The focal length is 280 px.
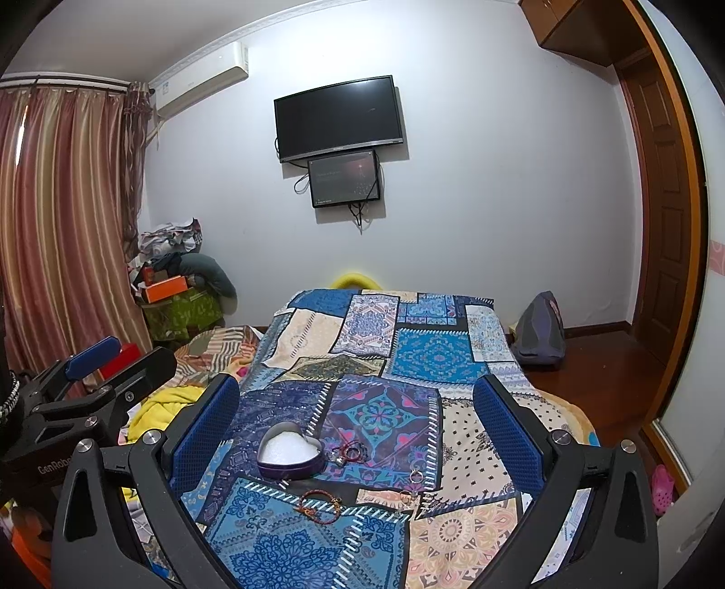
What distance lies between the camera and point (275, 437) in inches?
15.58

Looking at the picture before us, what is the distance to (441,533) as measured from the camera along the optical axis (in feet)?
0.736

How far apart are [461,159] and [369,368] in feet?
4.329

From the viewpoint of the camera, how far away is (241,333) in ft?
4.045

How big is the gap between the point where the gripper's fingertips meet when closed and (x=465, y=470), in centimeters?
29.7

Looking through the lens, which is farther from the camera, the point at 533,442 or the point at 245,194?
the point at 245,194

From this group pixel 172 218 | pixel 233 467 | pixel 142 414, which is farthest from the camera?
pixel 172 218

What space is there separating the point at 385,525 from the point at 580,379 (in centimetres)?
151.3

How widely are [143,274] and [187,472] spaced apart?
2.020 meters

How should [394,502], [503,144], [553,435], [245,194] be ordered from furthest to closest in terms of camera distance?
[245,194], [503,144], [394,502], [553,435]

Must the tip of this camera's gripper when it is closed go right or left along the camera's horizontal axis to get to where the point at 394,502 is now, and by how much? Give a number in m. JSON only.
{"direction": "right", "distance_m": 0.052}

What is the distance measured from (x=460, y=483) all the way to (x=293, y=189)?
5.526 feet

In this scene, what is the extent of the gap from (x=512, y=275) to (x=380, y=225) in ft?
2.818

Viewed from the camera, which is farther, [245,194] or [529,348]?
[245,194]

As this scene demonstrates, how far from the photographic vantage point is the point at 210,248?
183.9 cm

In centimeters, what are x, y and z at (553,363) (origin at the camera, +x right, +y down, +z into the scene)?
(109.7, 35.0, 122.9)

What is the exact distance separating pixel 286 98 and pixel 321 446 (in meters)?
1.766

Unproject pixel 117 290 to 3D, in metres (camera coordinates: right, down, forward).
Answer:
(-1.656, -0.069, 1.438)

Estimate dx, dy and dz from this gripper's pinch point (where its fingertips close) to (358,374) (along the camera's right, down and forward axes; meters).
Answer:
(0.009, 0.124, 0.455)

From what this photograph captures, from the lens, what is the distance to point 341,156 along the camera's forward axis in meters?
1.416

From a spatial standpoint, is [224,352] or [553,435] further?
[224,352]

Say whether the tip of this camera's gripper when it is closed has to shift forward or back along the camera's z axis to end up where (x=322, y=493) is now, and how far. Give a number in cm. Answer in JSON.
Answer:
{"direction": "forward", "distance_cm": 18.2}

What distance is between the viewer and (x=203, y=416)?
76mm

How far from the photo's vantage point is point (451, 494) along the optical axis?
271 millimetres

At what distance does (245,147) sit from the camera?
1.559 meters

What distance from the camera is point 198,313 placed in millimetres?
1666

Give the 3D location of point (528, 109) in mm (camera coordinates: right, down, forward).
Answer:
(1044, -1145, 1139)
